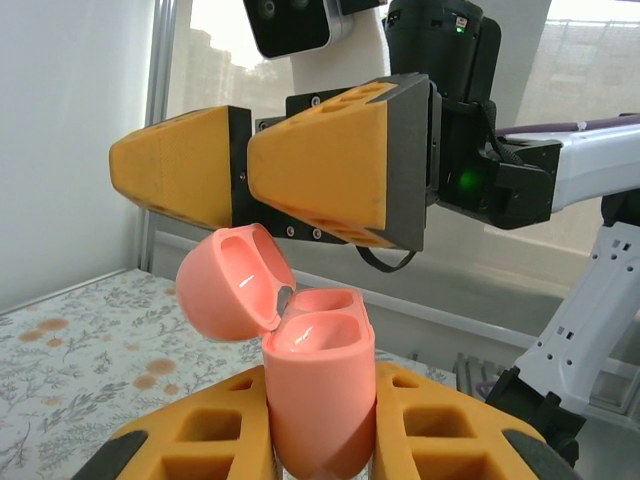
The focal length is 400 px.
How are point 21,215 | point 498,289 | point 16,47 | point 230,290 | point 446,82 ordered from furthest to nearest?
point 498,289
point 21,215
point 16,47
point 446,82
point 230,290

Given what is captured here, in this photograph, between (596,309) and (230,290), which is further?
(596,309)

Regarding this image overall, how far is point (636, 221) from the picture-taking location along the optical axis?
1.285ft

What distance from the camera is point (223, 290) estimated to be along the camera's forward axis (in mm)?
68

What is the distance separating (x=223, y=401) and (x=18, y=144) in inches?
29.03

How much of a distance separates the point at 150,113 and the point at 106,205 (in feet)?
0.716

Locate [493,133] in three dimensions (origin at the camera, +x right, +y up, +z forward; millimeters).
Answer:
(114, 68, 250)

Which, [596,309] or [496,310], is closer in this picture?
[596,309]

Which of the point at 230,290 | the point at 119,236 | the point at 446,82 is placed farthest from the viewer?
the point at 119,236

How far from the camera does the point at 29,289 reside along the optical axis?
70.6 cm

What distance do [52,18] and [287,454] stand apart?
789mm

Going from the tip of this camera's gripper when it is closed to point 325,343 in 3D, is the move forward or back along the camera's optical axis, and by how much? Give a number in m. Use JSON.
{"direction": "back", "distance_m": 0.020}

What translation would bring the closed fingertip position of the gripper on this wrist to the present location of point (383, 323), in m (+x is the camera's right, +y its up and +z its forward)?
(0.145, -0.146, 0.760)

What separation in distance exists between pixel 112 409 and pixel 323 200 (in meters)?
0.494

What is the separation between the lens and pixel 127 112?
0.811m

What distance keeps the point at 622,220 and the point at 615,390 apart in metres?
0.464

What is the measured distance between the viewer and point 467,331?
2.623 feet

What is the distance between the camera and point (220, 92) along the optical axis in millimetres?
820

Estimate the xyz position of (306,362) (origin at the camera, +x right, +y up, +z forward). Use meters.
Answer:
(-0.002, -0.020, 0.065)

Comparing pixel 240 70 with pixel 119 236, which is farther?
pixel 119 236

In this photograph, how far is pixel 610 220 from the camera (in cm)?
40.3

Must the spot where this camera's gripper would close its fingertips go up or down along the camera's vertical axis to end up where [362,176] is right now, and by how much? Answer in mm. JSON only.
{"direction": "up", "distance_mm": 52}

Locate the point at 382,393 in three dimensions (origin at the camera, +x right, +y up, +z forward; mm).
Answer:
(13, -30, 76)

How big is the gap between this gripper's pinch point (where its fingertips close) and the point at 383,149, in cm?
6.2

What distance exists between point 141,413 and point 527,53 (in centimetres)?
83.1

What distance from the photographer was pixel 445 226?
0.785 m

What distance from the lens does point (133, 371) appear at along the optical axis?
1.794 ft
